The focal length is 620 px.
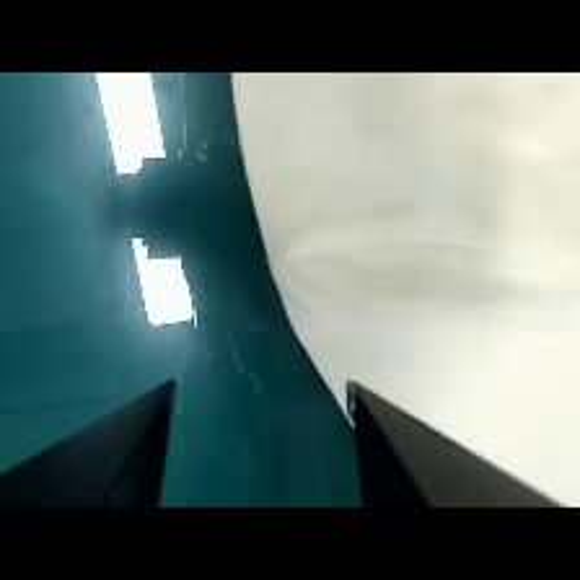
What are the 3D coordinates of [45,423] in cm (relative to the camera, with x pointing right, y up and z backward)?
(-8.2, -4.5, -22.7)

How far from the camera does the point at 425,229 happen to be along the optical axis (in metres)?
0.21

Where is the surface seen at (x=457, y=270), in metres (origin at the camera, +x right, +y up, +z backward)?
(0.064, 0.010, -0.215)

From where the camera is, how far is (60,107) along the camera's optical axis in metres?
0.19

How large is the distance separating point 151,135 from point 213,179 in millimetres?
24

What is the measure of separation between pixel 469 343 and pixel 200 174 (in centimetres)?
11.3

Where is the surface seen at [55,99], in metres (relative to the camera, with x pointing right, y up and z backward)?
(-0.065, 0.061, -0.188)

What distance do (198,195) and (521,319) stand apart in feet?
0.40

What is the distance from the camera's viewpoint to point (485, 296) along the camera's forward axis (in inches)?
8.61

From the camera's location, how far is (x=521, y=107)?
0.659 ft

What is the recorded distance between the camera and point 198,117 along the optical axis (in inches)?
7.66

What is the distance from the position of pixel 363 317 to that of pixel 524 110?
8.6 cm

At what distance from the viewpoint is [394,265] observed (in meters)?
0.21

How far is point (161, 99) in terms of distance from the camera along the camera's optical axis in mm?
192

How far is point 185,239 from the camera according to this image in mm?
206

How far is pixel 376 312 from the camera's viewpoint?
8.62 inches
